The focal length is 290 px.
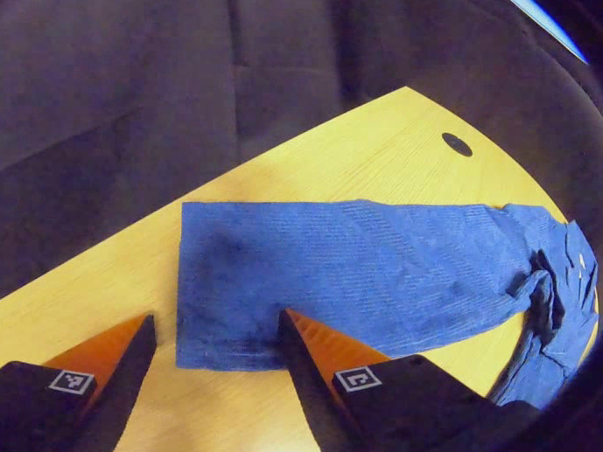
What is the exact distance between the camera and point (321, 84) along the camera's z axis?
61.3 centimetres

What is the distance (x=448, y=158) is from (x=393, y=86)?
1.046 ft

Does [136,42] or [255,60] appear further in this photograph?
[255,60]

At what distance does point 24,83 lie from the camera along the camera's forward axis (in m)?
0.222

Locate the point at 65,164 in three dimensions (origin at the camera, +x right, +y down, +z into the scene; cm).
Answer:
(-44.2, -13.8, 38.1)

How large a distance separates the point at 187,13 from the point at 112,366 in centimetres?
57.4

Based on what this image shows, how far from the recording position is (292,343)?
0.430ft

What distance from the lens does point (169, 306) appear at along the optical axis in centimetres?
15.5

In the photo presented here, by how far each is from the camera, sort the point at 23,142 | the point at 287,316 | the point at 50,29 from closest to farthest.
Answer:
the point at 287,316 → the point at 50,29 → the point at 23,142

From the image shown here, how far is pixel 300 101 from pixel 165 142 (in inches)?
13.78

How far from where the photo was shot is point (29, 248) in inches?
16.10

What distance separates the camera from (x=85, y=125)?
36.4 centimetres

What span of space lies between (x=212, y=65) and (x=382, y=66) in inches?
14.30

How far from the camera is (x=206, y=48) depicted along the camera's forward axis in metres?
0.420

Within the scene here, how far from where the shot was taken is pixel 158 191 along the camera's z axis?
1.964ft

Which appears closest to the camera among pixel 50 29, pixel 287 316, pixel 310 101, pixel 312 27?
pixel 287 316

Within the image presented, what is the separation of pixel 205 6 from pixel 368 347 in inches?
23.35

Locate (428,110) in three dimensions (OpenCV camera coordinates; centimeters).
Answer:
(23.6, -21.2, 41.1)

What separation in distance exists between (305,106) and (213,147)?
10.56 inches

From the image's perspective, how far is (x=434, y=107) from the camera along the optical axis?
1.401 feet

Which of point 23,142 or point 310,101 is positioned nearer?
point 23,142

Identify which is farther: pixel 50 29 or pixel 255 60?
pixel 255 60

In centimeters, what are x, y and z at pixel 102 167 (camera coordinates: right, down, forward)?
(-39.5, -13.9, 45.1)
